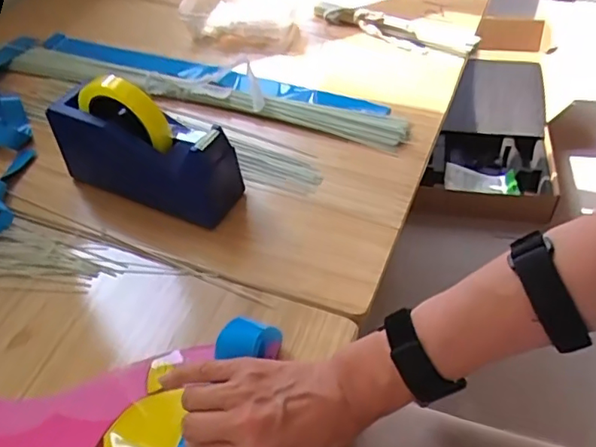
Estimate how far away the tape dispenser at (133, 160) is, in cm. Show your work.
Edges: (48, 122), (245, 187)
Physical size ≈ 22.1 cm
Apparent size = √((245 - 48)² + (187 - 122)²) = 207 px
Focal length ≈ 560 px
Distance from the camera = focal length × physical size / apparent size = 560 × 22.1 / 207 = 59.8 cm
